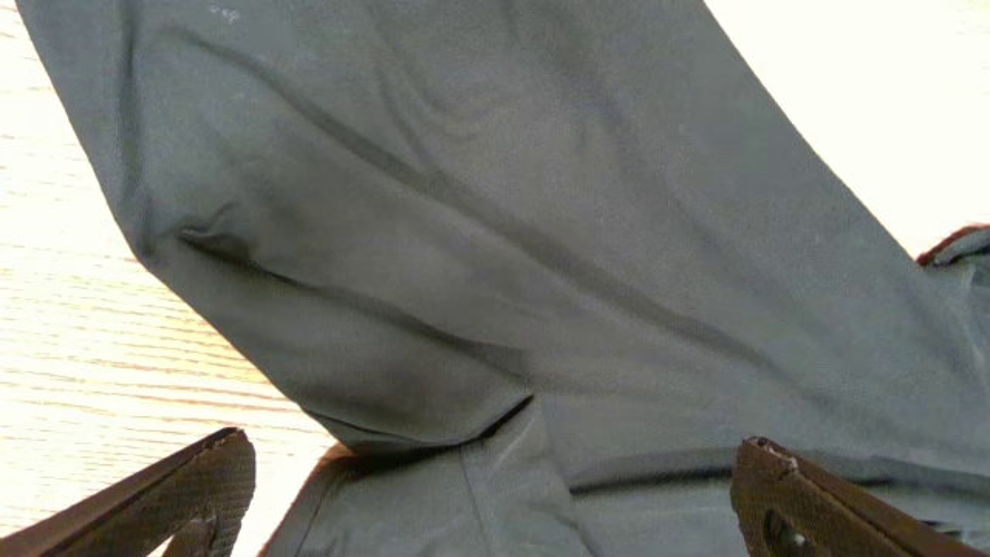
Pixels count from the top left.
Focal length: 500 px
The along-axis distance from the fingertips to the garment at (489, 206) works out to 168mm.
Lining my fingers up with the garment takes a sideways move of 3mm to the left.
